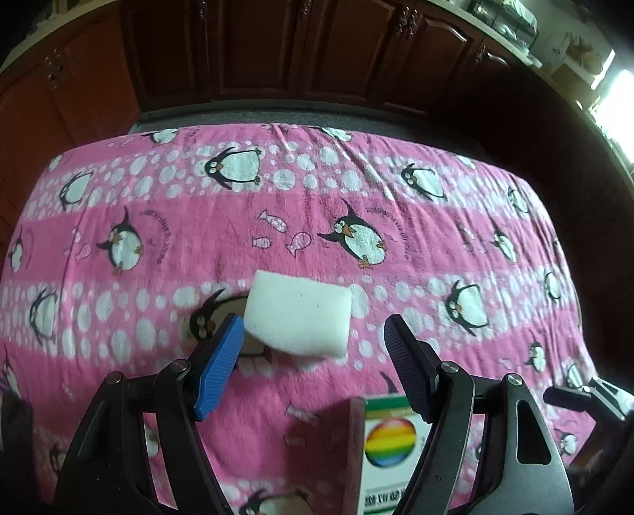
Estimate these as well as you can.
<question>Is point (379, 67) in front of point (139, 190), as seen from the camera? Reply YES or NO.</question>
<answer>NO</answer>
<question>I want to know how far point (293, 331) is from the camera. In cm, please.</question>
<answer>12.6 centimetres</answer>
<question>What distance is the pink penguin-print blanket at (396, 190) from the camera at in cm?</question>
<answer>21.8 centimetres</answer>
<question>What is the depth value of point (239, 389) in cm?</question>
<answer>13.4 centimetres</answer>
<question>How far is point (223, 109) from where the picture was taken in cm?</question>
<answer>95.6 centimetres</answer>
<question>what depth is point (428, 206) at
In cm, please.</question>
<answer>22.0 centimetres</answer>
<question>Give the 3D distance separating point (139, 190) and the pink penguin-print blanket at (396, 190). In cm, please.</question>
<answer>24.1 centimetres</answer>
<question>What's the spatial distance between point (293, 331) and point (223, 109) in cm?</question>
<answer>119.9 centimetres</answer>
